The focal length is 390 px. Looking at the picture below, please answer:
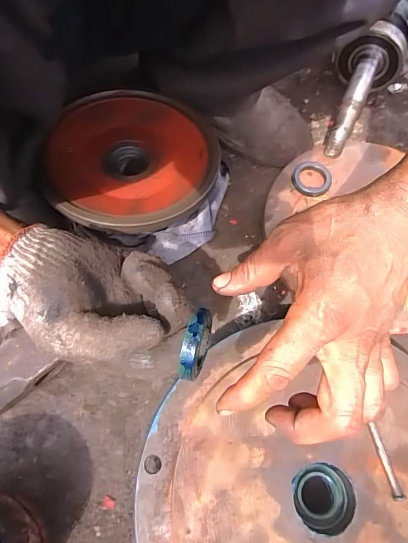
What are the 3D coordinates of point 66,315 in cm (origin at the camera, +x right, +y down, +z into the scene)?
(-8.8, 2.8, 24.9)

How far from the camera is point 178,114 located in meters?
0.480

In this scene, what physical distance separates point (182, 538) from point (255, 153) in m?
0.434

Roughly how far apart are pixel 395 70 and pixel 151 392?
1.651ft

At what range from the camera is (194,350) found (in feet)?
0.825

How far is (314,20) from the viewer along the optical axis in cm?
29.6

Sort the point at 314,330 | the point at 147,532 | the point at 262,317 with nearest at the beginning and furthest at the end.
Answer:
the point at 314,330, the point at 147,532, the point at 262,317

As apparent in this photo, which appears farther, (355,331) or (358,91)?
(358,91)

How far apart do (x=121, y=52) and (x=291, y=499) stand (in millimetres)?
497

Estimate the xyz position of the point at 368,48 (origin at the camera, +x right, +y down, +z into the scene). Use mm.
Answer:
(218, -295, 514)

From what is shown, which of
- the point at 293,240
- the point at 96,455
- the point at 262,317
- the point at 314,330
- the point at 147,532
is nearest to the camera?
the point at 314,330

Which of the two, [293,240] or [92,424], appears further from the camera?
[92,424]

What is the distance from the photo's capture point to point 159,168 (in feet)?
1.513

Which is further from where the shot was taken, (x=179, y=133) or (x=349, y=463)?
(x=179, y=133)

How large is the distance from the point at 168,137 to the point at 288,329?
33.6 cm

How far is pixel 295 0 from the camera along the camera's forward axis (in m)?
0.281

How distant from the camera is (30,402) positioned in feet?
1.290

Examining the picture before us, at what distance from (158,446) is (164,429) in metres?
0.015

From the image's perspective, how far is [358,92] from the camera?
1.592 feet

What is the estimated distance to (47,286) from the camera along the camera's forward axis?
0.840 ft

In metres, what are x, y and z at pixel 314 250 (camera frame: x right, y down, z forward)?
(0.064, -0.012, 0.225)

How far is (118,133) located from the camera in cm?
46.7

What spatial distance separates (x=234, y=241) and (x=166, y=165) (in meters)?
0.122
